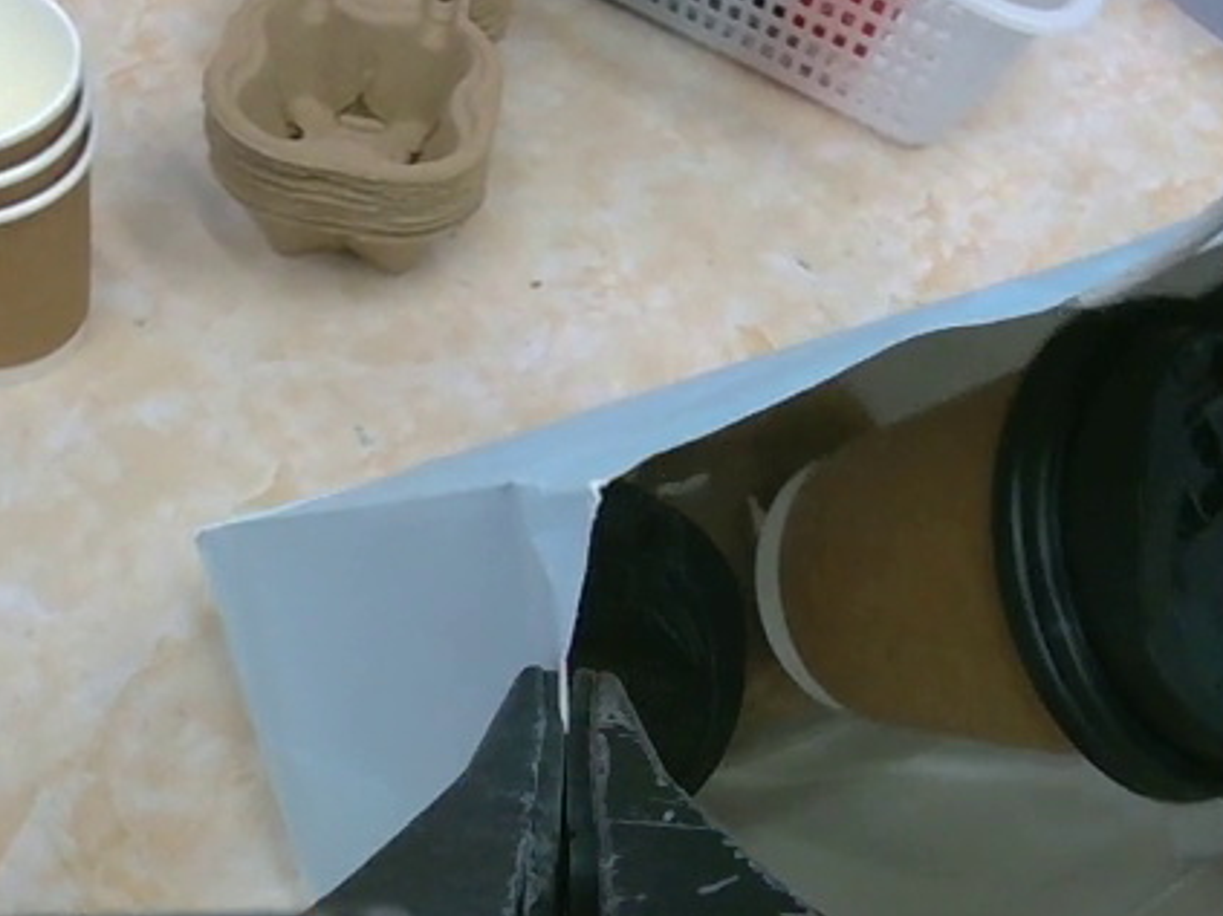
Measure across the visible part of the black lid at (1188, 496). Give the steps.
Real size ≈ 8.1 cm
Edges: (1167, 302), (1222, 793)
Size in the image = √((1222 − 1167)² + (793 − 302)²) = 494 px
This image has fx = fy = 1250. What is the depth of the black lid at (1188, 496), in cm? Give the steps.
Distance from the camera = focal length × real size ÷ size in the image = 1250 × 8.1 ÷ 494 = 20.5 cm
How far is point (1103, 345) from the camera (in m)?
0.209
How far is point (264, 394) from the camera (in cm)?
47.0
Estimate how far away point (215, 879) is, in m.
0.373
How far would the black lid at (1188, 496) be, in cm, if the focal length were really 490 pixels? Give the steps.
Distance from the camera = focal length × real size ÷ size in the image = 490 × 8.1 ÷ 494 = 8.0 cm
